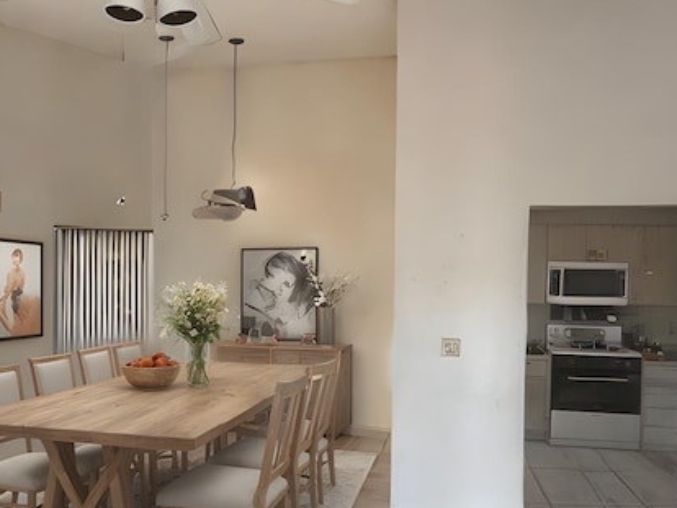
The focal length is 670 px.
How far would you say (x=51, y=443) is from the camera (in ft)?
9.48

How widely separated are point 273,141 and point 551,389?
3.31m

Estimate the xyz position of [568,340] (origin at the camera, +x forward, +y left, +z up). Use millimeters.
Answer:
(6173, -2085, -794)

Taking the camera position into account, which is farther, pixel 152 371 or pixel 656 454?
pixel 656 454

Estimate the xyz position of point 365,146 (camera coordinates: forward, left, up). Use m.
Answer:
(6.01, -0.23, 0.95)

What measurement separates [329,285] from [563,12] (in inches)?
118

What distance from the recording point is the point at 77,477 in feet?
10.1

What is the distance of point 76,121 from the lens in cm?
521

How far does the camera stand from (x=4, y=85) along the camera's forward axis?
180 inches

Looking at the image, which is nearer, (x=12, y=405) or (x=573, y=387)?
(x=12, y=405)

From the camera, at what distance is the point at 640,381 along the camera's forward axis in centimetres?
568

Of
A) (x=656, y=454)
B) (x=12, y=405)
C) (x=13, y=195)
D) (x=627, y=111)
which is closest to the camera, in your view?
(x=12, y=405)

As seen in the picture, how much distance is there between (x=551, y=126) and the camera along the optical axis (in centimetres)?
383

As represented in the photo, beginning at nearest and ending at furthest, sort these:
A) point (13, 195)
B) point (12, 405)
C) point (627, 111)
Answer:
1. point (12, 405)
2. point (627, 111)
3. point (13, 195)

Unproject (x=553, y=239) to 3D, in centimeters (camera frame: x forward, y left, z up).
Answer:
(616, -194, 13)

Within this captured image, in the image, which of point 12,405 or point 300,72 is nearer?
point 12,405

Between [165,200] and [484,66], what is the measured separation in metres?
3.46

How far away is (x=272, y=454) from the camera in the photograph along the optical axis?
115 inches

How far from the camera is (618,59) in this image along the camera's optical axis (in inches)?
150

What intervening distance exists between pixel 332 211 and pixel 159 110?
6.23 feet

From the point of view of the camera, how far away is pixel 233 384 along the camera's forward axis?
392 centimetres

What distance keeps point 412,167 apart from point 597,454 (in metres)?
3.15

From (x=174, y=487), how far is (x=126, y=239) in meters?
3.23
